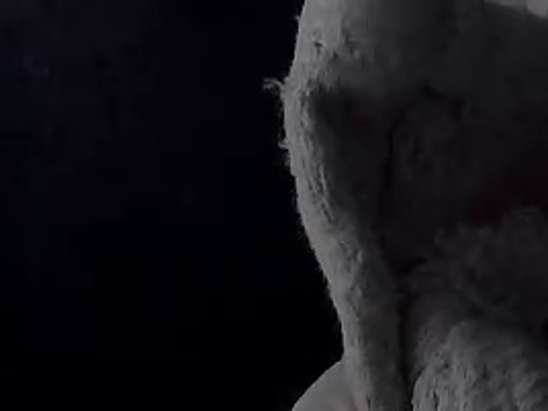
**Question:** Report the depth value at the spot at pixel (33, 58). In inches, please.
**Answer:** 15.0 inches

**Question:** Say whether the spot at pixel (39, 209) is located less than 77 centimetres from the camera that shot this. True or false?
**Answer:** true

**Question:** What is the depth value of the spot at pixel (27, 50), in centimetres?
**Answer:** 38.3 centimetres

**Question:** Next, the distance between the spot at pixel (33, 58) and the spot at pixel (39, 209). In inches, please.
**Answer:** 2.1 inches

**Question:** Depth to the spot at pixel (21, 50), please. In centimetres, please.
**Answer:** 38.6 centimetres

